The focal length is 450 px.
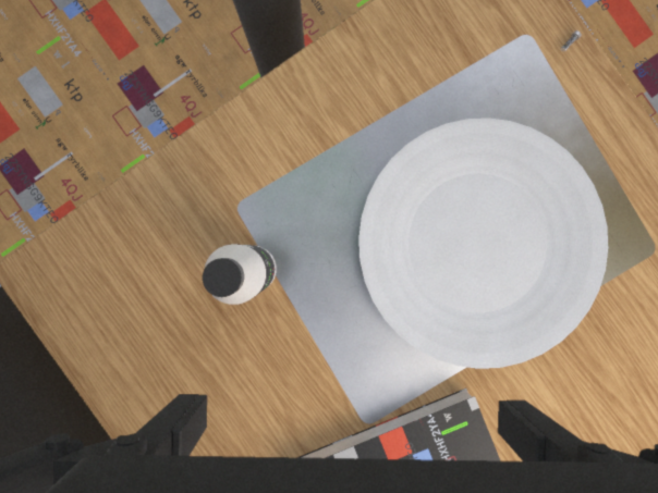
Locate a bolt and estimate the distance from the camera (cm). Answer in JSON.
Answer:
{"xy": [571, 40], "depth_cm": 49.0}

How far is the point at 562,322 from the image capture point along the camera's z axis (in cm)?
47.6

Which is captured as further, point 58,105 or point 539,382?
point 58,105

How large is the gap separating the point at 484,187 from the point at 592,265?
13.9cm

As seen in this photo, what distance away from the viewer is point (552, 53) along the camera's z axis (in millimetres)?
496

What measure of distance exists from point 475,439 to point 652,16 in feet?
4.540

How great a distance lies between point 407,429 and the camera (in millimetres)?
464

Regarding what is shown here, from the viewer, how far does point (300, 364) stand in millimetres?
491

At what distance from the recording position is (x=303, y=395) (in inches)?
19.34

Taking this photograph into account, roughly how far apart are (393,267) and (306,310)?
0.106 metres

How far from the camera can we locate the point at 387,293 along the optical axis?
47.6 centimetres

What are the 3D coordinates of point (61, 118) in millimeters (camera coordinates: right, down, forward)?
(-734, -353, 1236)

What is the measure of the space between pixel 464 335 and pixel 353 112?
0.271 metres

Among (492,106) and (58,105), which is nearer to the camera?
(492,106)

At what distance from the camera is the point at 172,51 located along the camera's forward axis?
1.241 meters

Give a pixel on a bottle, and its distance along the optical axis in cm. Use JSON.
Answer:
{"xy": [233, 275], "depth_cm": 34.3}

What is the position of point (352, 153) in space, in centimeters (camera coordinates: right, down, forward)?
(2.6, -10.2, 49.3)

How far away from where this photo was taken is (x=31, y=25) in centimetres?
123.6

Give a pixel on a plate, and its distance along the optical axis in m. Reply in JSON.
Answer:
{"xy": [483, 243], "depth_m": 0.490}
